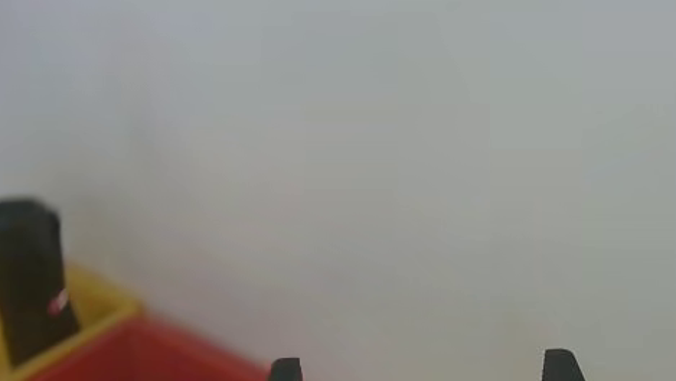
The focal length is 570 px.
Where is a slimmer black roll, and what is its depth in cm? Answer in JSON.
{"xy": [15, 233], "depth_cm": 35.5}
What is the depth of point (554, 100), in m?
0.25
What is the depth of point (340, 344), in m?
0.37
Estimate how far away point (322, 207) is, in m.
0.34
